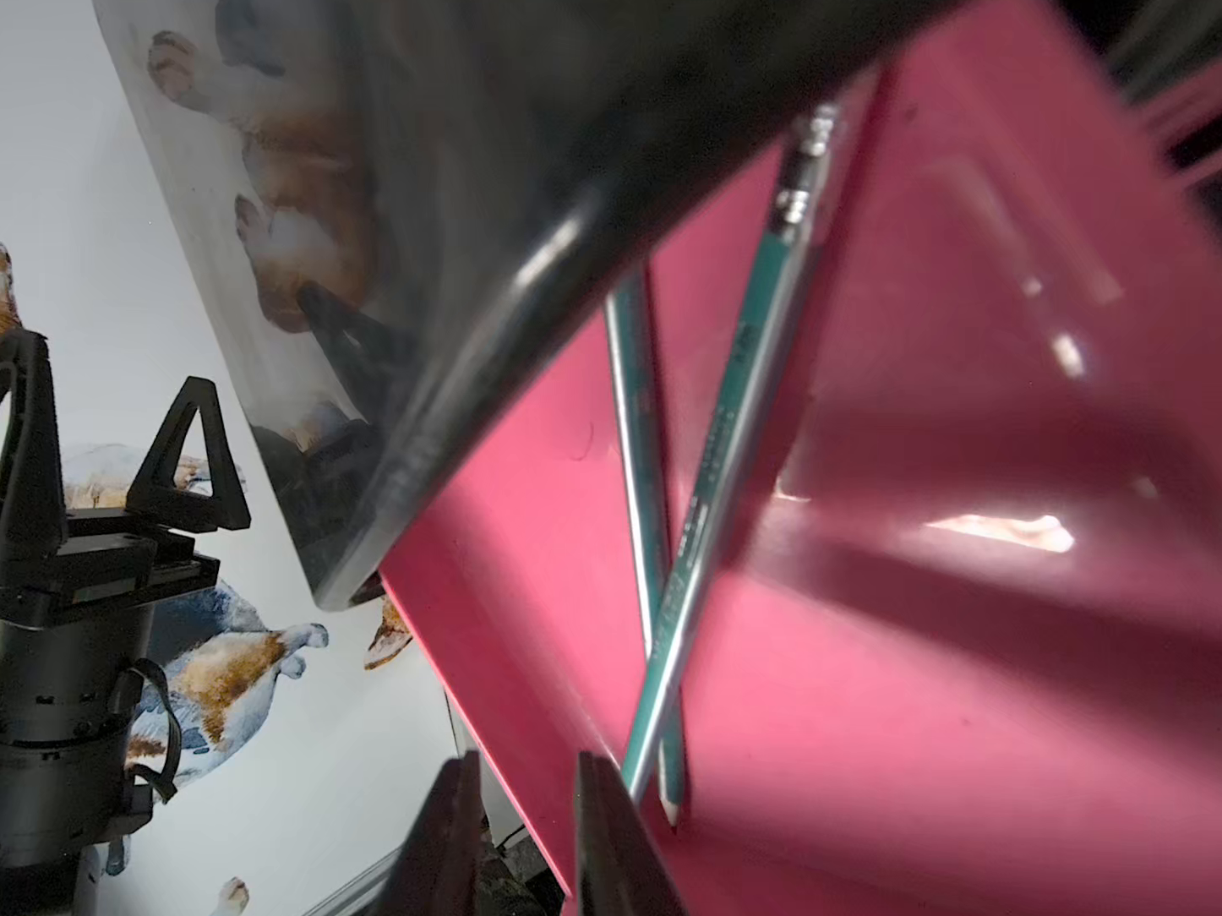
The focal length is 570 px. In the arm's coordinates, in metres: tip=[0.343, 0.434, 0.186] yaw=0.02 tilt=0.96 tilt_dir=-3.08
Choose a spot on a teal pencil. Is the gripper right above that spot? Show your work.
Teal pencil: at (629, 319)
Spot straight below the gripper: (718, 658)
Gap right in the picture ≈ -0.021 m
Gap up in the picture ≈ 0.064 m
Picture right, in the arm's axes = (cos(yaw), sin(yaw)) = (cos(0.02), sin(0.02)) = (1.000, 0.020)
Picture up, in the arm's axes = (-sin(yaw), cos(yaw)) = (-0.020, 1.000)
Move = gap right · picture right + gap up · picture up = -0.021 · (1.000, 0.020) + 0.064 · (-0.020, 1.000) = (-0.022, 0.064) m
Target = tip + move = (0.343, 0.434) + (-0.022, 0.064) = (0.321, 0.498) m
Distance to move = √((-0.022)² + 0.064²) = 0.068 m
Lined up (within 0.02 m)? 0.068 ≥ 0.02, so no
